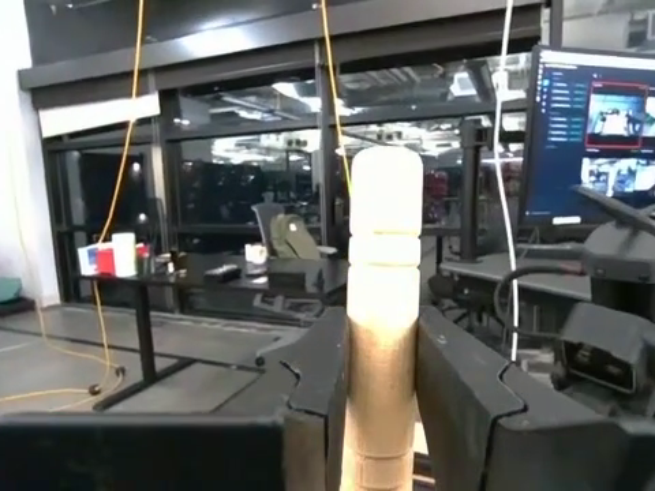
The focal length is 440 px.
Of the two, the wooden handle seen at 384,314 and pixel 134,66, the farther is pixel 134,66.
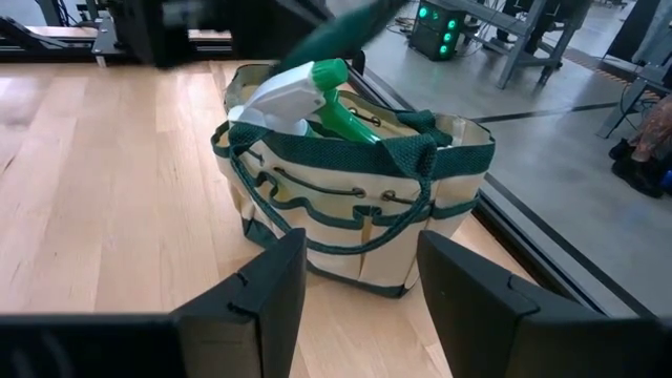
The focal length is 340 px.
Of the two, pixel 29,222 and the spray bottle seen at 299,93, the farther is pixel 29,222.
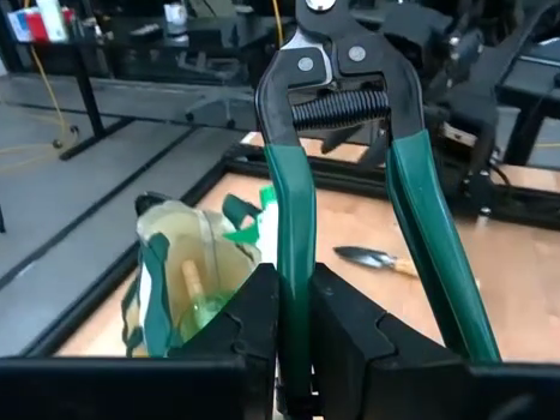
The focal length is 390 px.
Of the two, the pruning shears seen at 293,209 and pixel 23,100, the farther is pixel 23,100.
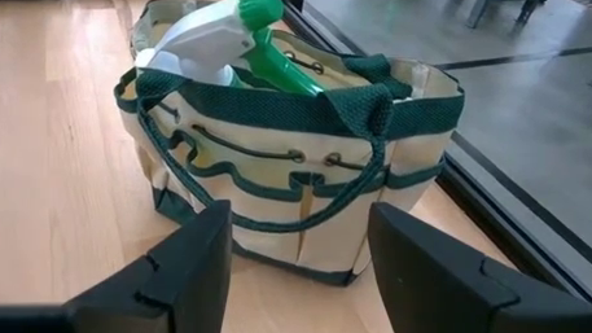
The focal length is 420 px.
Of the two, pixel 241,179 and the spray bottle seen at 223,34, the farther is pixel 241,179.
